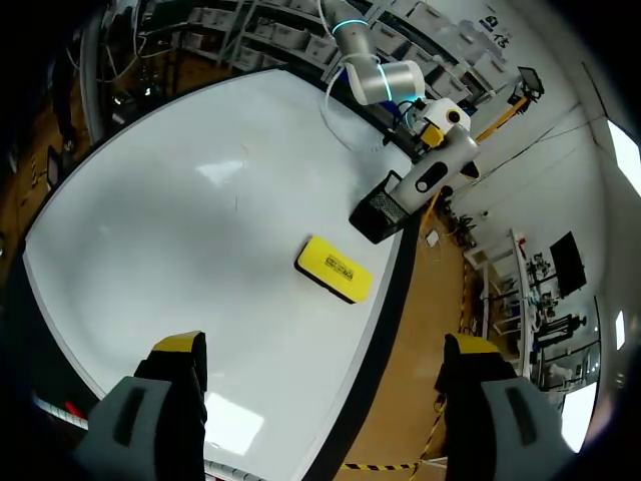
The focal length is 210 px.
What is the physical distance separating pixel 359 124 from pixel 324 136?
0.634 feet

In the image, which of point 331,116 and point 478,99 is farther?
point 478,99

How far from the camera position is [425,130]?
0.23 metres

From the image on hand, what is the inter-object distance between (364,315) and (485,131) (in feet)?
6.09

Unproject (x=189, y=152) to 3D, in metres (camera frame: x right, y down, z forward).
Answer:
(-0.227, -0.154, 0.274)

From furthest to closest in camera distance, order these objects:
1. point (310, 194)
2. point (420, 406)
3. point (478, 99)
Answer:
point (478, 99), point (420, 406), point (310, 194)

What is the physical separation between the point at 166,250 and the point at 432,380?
5.986 feet

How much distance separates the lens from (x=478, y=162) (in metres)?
1.85

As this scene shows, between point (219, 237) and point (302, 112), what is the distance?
39.4 centimetres

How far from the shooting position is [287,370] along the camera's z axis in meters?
0.23

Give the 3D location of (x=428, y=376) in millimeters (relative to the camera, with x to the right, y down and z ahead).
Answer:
(792, 1014, 1264)

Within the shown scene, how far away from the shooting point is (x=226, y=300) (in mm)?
228

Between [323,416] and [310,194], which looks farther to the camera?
[310,194]

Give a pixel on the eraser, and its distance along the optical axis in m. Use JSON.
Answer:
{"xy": [333, 269], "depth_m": 0.286}

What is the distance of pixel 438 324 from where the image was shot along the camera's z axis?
1.52 meters

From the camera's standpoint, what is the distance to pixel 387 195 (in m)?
0.30

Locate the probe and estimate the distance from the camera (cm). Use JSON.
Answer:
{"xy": [438, 168], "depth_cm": 23.6}

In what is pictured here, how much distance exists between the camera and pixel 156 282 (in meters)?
0.19

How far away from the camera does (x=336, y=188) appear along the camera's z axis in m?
0.39
